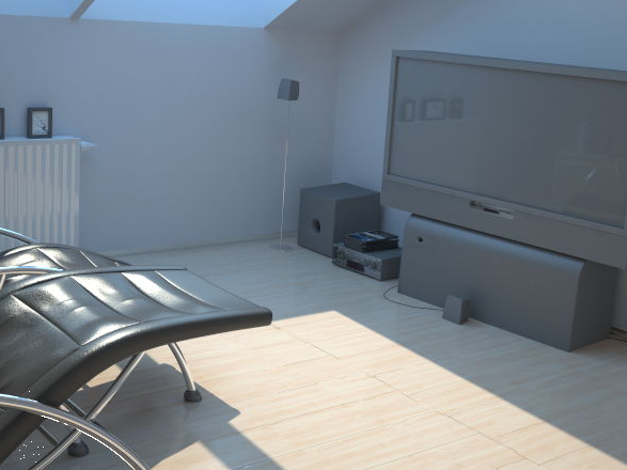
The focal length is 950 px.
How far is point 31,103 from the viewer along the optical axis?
18.4 ft

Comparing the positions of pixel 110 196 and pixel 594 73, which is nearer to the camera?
pixel 594 73

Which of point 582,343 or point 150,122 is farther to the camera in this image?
point 150,122

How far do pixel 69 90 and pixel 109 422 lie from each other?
8.54 ft

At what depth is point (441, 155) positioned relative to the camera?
17.9ft

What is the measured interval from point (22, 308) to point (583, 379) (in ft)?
8.86

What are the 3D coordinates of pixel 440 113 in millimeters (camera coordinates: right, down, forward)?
(733, -699, 5414)

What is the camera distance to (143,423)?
12.5ft

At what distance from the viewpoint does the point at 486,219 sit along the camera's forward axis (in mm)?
5236

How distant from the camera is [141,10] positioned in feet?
19.4

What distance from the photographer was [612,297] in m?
5.09

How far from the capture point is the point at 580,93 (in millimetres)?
4716

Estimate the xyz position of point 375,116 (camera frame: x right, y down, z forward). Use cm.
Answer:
(44, -83, 664)

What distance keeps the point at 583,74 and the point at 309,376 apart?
2019 mm

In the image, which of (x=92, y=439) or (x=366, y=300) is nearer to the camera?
(x=92, y=439)

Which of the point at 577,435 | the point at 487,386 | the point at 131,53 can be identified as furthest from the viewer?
the point at 131,53

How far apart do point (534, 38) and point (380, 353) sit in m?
2.10

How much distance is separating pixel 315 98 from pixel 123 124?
59.8 inches

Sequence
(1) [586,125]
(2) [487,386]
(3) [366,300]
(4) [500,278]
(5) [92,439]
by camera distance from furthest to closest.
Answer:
(3) [366,300]
(4) [500,278]
(1) [586,125]
(2) [487,386]
(5) [92,439]

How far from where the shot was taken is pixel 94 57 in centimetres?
576

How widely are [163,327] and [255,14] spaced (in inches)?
160

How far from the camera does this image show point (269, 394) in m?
4.14

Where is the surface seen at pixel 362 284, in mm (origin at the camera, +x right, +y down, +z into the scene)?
(305, 305, 5871)
